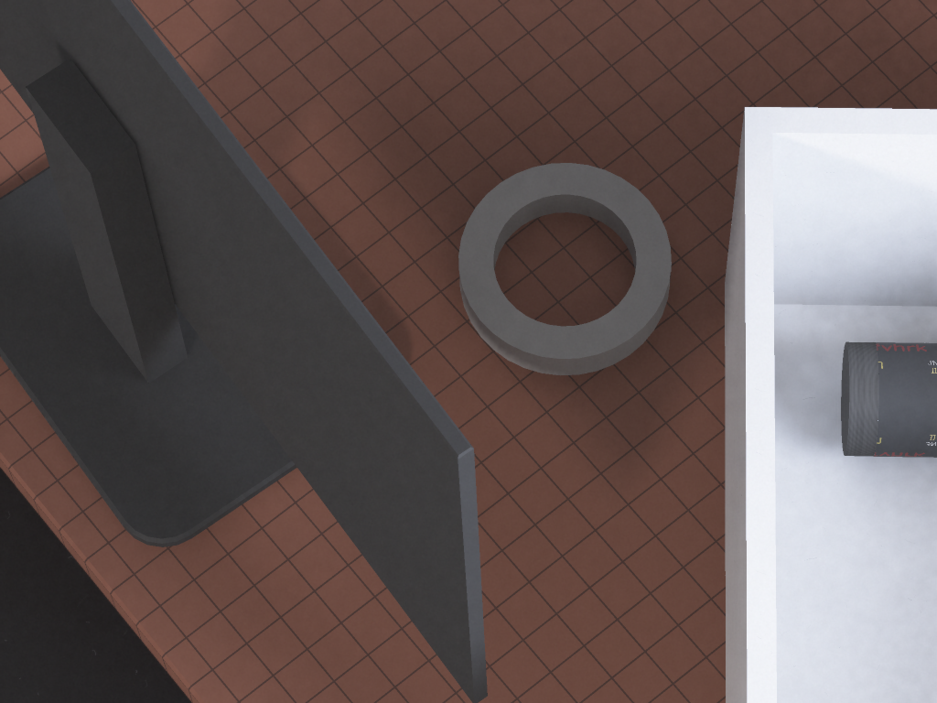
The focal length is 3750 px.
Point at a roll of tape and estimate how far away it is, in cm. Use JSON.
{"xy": [558, 197], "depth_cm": 200.5}
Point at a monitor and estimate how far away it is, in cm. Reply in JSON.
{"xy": [212, 327], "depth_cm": 186.4}
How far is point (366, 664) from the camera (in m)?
1.934
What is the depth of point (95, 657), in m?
2.717
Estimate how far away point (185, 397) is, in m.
1.979
